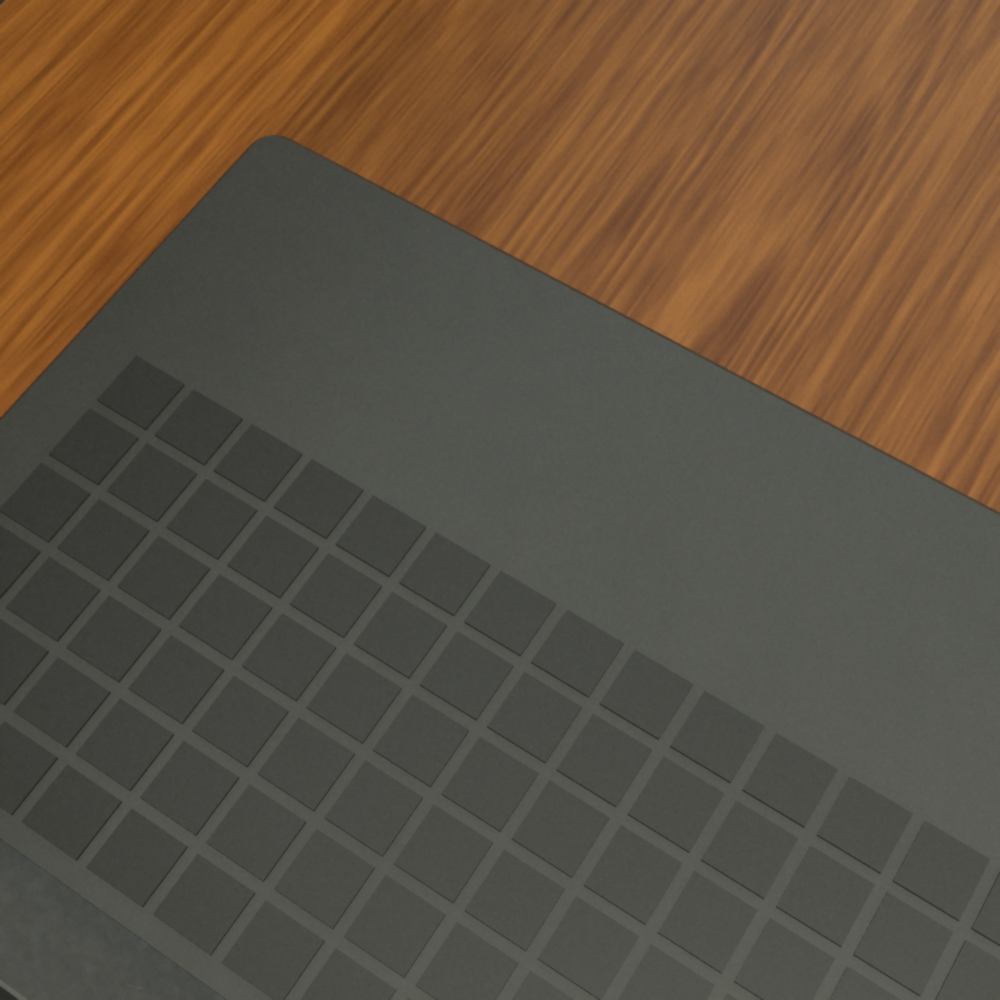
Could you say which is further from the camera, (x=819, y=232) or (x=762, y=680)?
(x=819, y=232)

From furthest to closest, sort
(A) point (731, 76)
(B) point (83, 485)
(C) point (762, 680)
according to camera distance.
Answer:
(A) point (731, 76), (B) point (83, 485), (C) point (762, 680)

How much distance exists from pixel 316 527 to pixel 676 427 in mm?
95

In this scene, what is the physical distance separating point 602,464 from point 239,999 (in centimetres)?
15.4

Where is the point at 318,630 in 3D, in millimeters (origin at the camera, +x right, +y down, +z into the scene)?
(-44, 31, 372)

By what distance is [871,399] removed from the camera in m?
0.414

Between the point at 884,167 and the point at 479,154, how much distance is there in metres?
0.118

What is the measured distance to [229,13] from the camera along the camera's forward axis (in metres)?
0.479

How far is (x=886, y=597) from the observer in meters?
0.375

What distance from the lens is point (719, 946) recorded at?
0.337m

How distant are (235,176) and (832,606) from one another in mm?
203

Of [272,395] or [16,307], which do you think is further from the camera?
[16,307]

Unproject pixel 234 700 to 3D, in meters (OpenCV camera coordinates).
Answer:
(-0.062, 0.047, 0.363)

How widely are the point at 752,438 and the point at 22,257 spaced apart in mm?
210

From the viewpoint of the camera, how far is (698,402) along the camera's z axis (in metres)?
0.400

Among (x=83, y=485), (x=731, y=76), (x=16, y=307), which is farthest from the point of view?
(x=731, y=76)

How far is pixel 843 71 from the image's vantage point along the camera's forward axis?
1.530ft

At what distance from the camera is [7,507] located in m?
0.387

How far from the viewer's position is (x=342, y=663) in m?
0.367

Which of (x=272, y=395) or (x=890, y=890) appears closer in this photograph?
(x=890, y=890)

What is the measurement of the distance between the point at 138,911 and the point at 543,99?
0.259 meters

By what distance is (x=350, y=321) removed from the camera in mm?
412

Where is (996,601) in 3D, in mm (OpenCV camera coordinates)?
(120, 24, 374)
